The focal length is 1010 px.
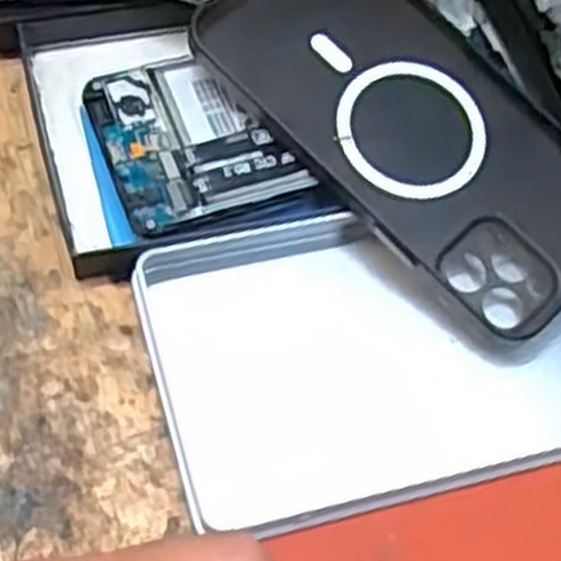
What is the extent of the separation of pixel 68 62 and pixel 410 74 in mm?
131

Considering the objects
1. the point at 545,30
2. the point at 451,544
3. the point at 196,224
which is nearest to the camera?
the point at 451,544

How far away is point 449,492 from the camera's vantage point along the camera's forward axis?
0.310m

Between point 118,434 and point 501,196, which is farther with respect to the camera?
point 501,196

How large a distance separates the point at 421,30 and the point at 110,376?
0.172 meters

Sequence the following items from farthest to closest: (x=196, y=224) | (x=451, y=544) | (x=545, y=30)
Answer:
(x=545, y=30) > (x=196, y=224) > (x=451, y=544)

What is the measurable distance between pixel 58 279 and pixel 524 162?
0.560 ft

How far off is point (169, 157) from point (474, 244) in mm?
111

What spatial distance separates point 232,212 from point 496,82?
113 mm

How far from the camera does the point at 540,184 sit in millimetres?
364

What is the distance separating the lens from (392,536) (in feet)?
0.989

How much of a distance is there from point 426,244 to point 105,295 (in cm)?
11.2

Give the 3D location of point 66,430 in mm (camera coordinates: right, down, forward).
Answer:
(-68, 47, 316)

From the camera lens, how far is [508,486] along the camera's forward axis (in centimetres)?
31.5

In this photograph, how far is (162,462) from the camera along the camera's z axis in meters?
0.315

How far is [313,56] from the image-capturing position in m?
0.371

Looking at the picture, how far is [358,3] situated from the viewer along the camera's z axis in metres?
0.375

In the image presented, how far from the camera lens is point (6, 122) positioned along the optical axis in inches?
14.75

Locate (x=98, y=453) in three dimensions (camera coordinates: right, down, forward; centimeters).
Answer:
(-5.7, 5.4, 31.4)

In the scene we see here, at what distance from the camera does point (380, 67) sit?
0.367 meters

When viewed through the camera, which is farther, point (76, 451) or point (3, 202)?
point (3, 202)

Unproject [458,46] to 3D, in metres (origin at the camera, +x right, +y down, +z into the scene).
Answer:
(0.067, -0.088, 0.382)

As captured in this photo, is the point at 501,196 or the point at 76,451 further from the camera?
the point at 501,196
